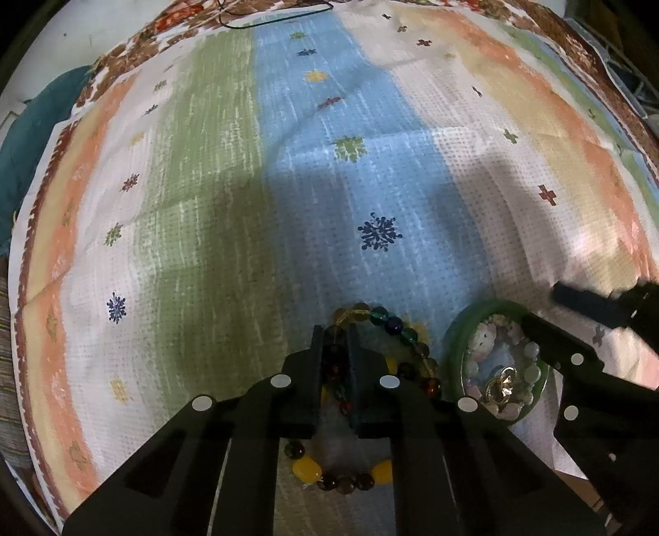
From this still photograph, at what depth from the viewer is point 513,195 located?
13.3 centimetres

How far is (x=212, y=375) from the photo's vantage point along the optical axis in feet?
0.38

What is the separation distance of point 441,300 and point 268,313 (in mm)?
89

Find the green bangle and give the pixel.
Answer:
(457, 351)

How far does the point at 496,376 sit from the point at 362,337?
0.08m

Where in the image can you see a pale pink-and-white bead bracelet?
(486, 337)

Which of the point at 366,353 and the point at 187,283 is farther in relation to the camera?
the point at 187,283

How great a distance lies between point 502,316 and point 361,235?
0.09 meters

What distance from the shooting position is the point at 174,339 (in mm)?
120

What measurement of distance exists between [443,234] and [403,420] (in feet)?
0.34

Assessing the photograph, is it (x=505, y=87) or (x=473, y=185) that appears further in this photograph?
(x=505, y=87)

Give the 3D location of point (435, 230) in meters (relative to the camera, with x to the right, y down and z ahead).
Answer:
(0.056, -0.023, 0.130)

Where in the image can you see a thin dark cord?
[280,18]

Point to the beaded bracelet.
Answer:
[431, 387]

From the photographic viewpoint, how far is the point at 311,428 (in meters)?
0.06

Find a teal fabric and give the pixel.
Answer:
(24, 132)

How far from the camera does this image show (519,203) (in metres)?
0.13

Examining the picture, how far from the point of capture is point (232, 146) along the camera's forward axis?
0.16 m

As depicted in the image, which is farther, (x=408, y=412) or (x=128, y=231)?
(x=128, y=231)

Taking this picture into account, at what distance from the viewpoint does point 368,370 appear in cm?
8.4

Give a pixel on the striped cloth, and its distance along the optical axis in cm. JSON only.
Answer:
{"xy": [288, 185], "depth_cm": 14.3}

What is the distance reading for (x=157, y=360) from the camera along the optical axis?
0.381 ft

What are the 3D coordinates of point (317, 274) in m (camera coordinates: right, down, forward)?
(-0.009, 0.001, 0.130)
